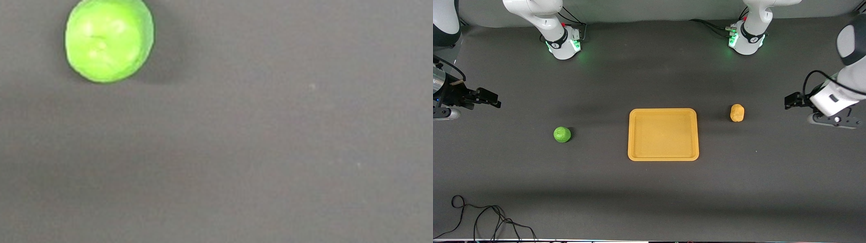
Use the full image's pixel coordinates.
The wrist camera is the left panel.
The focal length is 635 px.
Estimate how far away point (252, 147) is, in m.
0.58
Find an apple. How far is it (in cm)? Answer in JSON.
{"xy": [106, 38], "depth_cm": 49.1}
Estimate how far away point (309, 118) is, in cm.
57.1
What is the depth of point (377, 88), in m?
0.56
